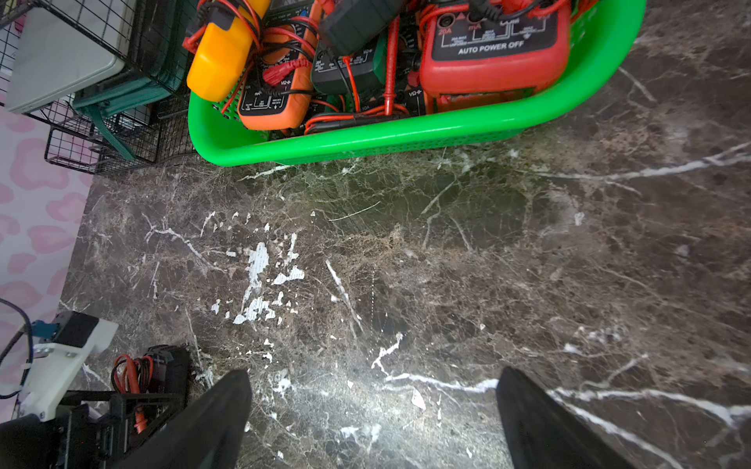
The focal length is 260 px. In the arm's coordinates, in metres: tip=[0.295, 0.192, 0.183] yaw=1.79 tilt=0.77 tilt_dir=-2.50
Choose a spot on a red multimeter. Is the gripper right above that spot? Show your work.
Red multimeter: pixel (489, 62)
Going straight down, the gripper lands at: (439, 332)
Error right in the image ≈ 0.053 m
Error up in the image ≈ 0.159 m
Image right, in the arm's axes = (cos(yaw), sin(yaw)) = (cos(1.79), sin(1.79)) = (-0.217, 0.976)
Image up, in the arm's axes = (-sin(yaw), cos(yaw)) = (-0.976, -0.217)
Move = error right × image right + error up × image up = 0.053 × (-0.217, 0.976) + 0.159 × (-0.976, -0.217) = (-0.167, 0.017) m
Target = tip + move = (0.295, 0.192) + (-0.167, 0.017) = (0.128, 0.209) m
Distance to move = √((-0.167)² + 0.017²) = 0.168 m
Lined up (within 0.02 m)? 0.168 ≥ 0.02, so no
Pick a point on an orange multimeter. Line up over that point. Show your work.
Orange multimeter: pixel (272, 108)
Going straight down, the gripper lands at: (439, 332)
Error right in the image ≈ -0.138 m
Error up in the image ≈ 0.196 m
Image right, in the arm's axes = (cos(yaw), sin(yaw)) = (cos(1.79), sin(1.79)) = (-0.217, 0.976)
Image up, in the arm's axes = (-sin(yaw), cos(yaw)) = (-0.976, -0.217)
Move = error right × image right + error up × image up = -0.138 × (-0.217, 0.976) + 0.196 × (-0.976, -0.217) = (-0.161, -0.177) m
Target = tip + move = (0.295, 0.192) + (-0.161, -0.177) = (0.134, 0.015) m
Distance to move = √((-0.161)² + (-0.177)²) = 0.239 m
Lined up to begin with (within 0.02 m)? 0.239 ≥ 0.02, so no
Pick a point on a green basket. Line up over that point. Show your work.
Green basket: pixel (603, 33)
Going straight down, the gripper lands at: (439, 332)
Error right in the image ≈ 0.115 m
Error up in the image ≈ 0.171 m
Image right, in the arm's axes = (cos(yaw), sin(yaw)) = (cos(1.79), sin(1.79)) = (-0.217, 0.976)
Image up, in the arm's axes = (-sin(yaw), cos(yaw)) = (-0.976, -0.217)
Move = error right × image right + error up × image up = 0.115 × (-0.217, 0.976) + 0.171 × (-0.976, -0.217) = (-0.192, 0.075) m
Target = tip + move = (0.295, 0.192) + (-0.192, 0.075) = (0.103, 0.267) m
Distance to move = √((-0.192)² + 0.075²) = 0.206 m
Lined up to begin with (within 0.02 m)? 0.206 ≥ 0.02, so no
